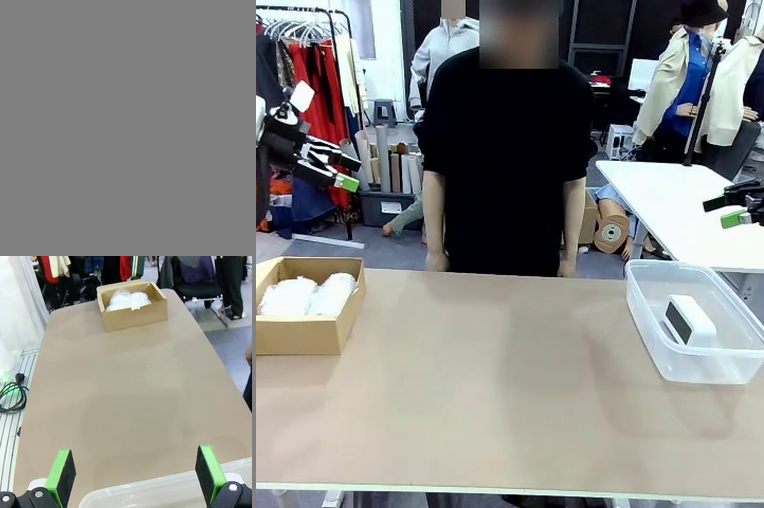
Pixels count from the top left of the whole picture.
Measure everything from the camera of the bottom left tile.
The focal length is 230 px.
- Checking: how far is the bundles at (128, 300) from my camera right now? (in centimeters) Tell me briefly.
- The depth of the bundles at (128, 300) is 84.5 cm.
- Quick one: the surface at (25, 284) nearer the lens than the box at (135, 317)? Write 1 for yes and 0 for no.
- 0
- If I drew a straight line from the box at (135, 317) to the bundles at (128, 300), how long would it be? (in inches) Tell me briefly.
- Between the box at (135, 317) and the bundles at (128, 300), the distance is 3.3 in.
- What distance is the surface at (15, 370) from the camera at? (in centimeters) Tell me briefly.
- The distance from the camera to the surface at (15, 370) is 98.1 cm.
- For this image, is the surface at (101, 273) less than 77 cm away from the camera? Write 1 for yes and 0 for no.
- 0
